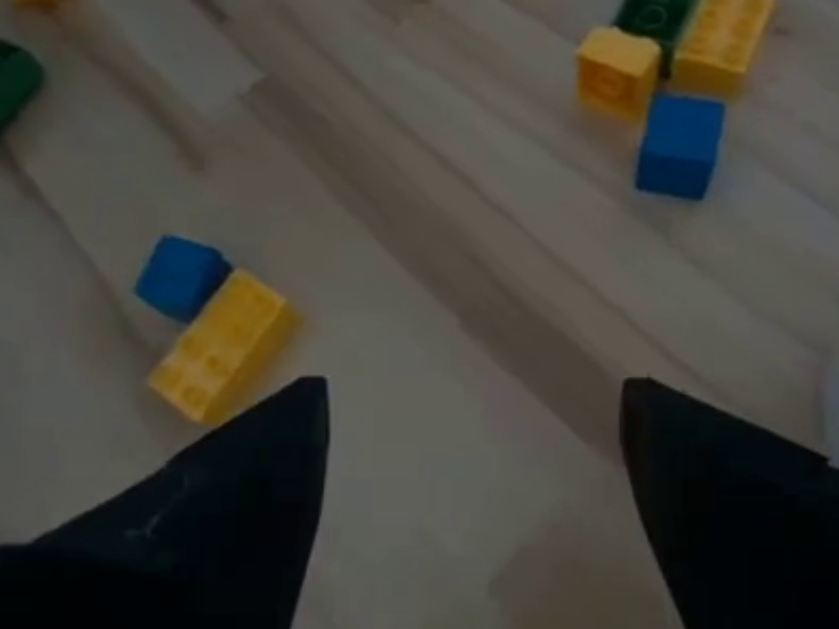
Q: Taking the small yellow block at (235, 335) as the reference point, is the yellow brick at (618, 56) to the right or to the left in the picture?
A: right
Q: Which direction should the gripper move sideways to line up with the blue cube at (676, 165)?
A: right
Q: Considering only the image's vertical axis, to reach the yellow brick at (618, 56), which way does the small yellow block at (235, 335) need to move?
A: up
